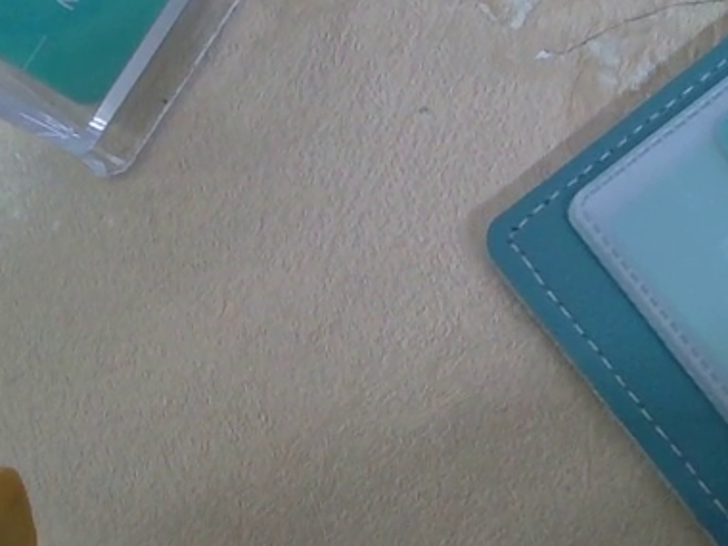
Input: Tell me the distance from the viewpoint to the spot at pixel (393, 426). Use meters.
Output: approximately 0.117m
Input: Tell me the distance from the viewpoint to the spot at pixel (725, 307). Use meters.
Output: approximately 0.101m
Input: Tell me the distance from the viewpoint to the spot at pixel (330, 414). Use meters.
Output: approximately 0.120m
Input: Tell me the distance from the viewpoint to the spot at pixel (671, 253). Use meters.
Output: approximately 0.104m
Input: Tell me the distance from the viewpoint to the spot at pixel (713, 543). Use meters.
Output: approximately 0.105m
